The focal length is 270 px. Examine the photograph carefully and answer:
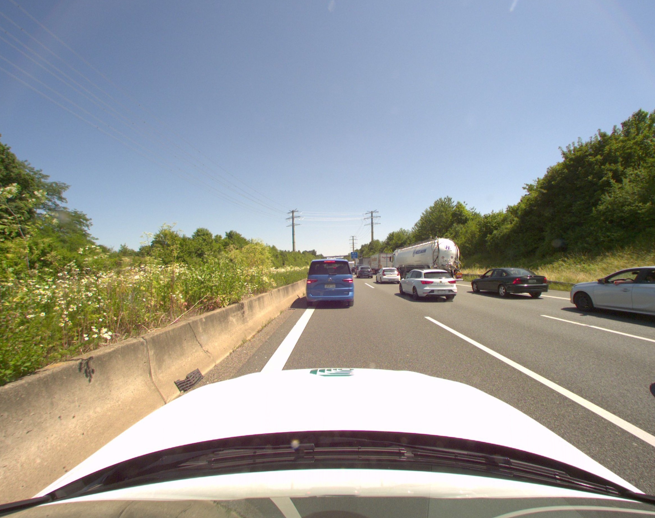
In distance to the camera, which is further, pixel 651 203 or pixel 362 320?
pixel 651 203

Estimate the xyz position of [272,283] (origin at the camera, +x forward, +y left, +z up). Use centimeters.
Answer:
(883, 180, -80)

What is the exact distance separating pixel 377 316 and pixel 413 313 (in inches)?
49.2

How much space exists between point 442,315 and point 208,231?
71.2 metres

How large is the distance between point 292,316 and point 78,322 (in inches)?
241

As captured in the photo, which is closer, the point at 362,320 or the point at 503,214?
the point at 362,320

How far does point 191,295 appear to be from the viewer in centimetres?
486

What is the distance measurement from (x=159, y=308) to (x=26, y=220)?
5.82 ft

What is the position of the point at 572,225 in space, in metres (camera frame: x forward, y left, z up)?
(24.16, -21.71, 2.90)

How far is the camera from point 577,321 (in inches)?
281

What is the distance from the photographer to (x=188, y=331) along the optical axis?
3.85 meters

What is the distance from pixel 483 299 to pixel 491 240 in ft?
85.0

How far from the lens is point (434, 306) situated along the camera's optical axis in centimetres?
1012

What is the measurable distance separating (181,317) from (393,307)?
298 inches

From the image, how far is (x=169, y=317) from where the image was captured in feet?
13.3

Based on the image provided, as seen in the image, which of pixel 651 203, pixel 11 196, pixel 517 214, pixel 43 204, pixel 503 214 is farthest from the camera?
pixel 503 214

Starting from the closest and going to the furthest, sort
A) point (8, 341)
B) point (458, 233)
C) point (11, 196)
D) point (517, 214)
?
point (8, 341) → point (11, 196) → point (517, 214) → point (458, 233)

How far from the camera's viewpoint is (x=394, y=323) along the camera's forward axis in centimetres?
731

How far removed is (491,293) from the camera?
14.6 metres

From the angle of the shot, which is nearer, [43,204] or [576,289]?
[43,204]

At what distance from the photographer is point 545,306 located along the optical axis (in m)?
9.72

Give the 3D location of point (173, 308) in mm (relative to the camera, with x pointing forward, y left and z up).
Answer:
(4215, 2405, -767)

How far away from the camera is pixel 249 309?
650 centimetres
